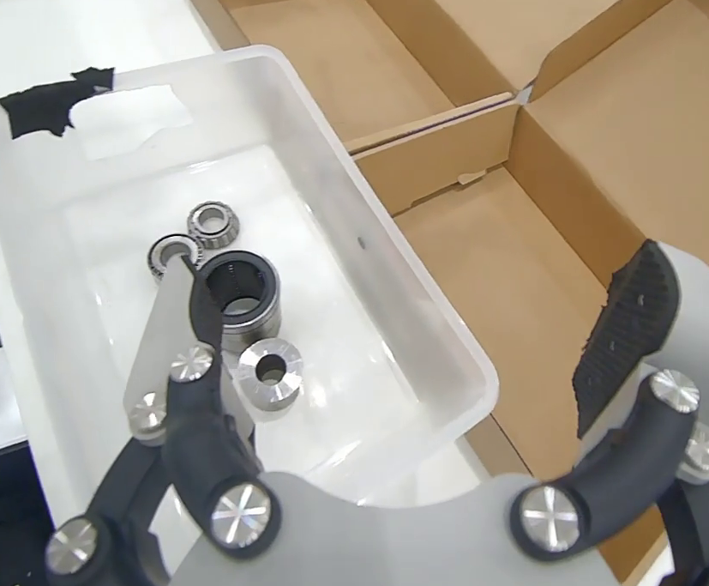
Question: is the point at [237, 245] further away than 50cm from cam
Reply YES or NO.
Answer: NO

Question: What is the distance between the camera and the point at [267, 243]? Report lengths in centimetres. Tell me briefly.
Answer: From the lens, the point at [267, 243] is about 34.6cm away.

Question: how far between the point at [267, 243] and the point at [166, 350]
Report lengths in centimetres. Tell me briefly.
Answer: The segment joining the point at [267, 243] and the point at [166, 350] has a length of 25.6cm.

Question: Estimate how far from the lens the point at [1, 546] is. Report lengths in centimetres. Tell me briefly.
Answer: Seen from the camera, the point at [1, 546] lies at a depth of 53.2cm.

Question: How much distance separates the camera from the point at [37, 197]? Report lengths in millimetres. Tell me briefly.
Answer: From the lens, the point at [37, 197] is about 311mm away.

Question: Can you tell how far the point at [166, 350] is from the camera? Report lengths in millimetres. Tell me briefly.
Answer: In this image, the depth of the point at [166, 350] is roughly 97mm.

